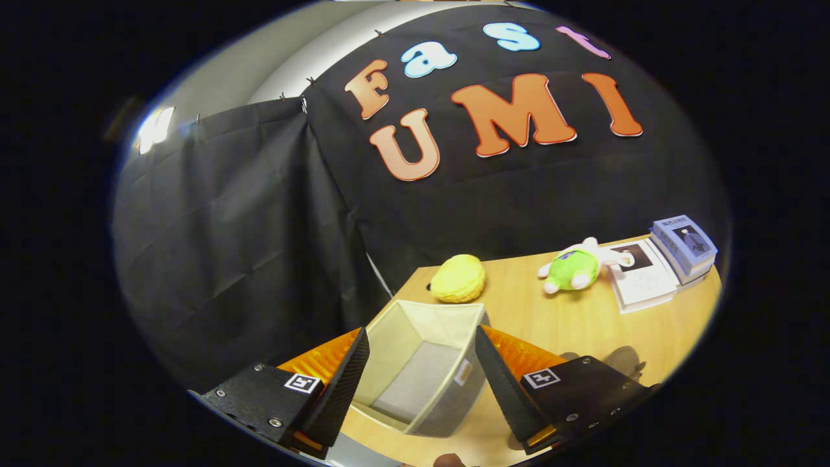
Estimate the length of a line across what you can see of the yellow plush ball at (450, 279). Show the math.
Physical size ≈ 15.4 cm
Edges: (431, 279), (486, 279)
Size in pixels = 486 - 431 = 55 px
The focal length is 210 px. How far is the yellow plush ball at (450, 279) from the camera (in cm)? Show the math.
Distance from the camera = focal length · physical size / size in pixels = 210 · 15.4 / 55 = 58.8 cm
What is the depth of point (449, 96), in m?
0.577
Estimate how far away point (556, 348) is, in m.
0.293
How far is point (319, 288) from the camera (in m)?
0.892
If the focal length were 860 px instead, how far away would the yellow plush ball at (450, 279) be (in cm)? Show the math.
Distance from the camera = focal length · physical size / size in pixels = 860 · 15.4 / 55 = 240.8 cm
